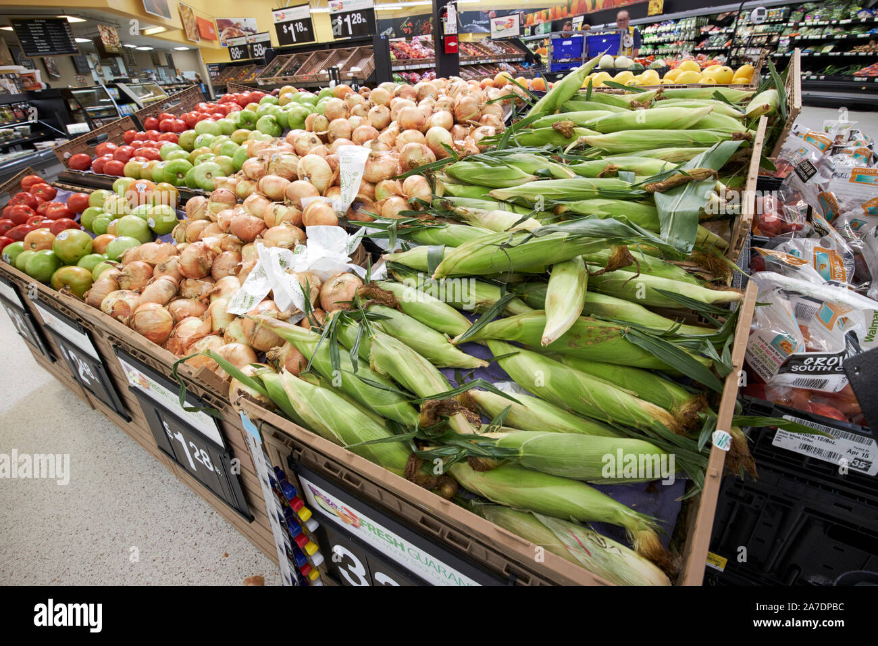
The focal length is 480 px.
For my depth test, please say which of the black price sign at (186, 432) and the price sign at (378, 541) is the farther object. The black price sign, I'd say.
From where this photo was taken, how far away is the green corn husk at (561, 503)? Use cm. 45.9 centimeters from the camera.
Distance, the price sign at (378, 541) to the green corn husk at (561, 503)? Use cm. That's roughly 19.6 centimeters.
